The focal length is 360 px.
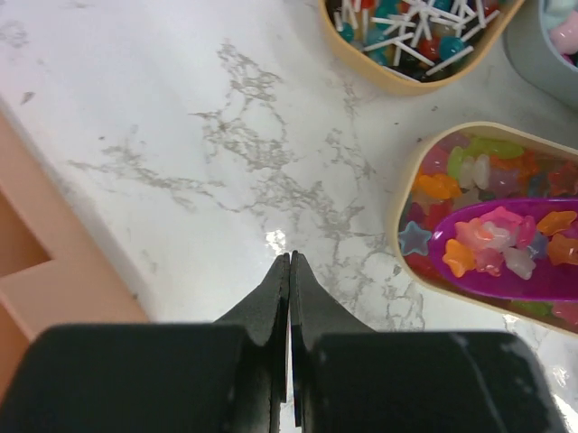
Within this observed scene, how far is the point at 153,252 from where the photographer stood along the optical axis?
0.266m

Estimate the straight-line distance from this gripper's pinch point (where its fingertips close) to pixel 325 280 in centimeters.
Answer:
11.6

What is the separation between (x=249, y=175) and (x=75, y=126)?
134 millimetres

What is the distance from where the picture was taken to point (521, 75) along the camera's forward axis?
22.7 cm

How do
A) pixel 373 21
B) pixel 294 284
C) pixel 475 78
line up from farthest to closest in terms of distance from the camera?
pixel 475 78
pixel 373 21
pixel 294 284

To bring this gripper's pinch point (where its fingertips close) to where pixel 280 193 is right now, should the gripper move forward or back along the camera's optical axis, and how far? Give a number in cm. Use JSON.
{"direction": "forward", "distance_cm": 10.4}

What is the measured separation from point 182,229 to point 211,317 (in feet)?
0.231

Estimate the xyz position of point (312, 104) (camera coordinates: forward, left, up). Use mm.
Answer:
(243, -12, 78)

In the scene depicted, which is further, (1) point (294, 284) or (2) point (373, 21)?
(2) point (373, 21)

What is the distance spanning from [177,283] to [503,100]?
0.866 feet

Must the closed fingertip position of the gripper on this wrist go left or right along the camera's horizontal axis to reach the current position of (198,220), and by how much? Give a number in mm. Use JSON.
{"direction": "left", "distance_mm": 69}

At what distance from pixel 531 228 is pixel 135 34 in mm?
286

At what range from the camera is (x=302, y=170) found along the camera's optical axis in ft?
0.819

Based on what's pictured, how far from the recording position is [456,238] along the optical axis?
0.213 metres

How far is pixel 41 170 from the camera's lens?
0.262 meters

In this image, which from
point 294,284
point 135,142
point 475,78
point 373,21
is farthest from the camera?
point 135,142

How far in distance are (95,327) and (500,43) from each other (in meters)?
0.276

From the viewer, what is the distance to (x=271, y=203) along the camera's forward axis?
254 mm

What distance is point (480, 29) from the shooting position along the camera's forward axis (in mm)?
212

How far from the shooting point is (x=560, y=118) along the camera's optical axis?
23.1 centimetres

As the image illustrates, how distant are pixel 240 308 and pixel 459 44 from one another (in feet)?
0.664

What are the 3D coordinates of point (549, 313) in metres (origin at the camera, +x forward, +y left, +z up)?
(0.215, -0.157, -0.059)

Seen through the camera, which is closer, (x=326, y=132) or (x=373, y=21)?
(x=373, y=21)

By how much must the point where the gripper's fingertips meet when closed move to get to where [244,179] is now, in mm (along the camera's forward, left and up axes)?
(104, 34, 46)

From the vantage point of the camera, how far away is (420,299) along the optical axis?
256mm

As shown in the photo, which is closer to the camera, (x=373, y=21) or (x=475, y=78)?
(x=373, y=21)

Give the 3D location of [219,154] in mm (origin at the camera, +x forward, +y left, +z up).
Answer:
(252, 53, 45)
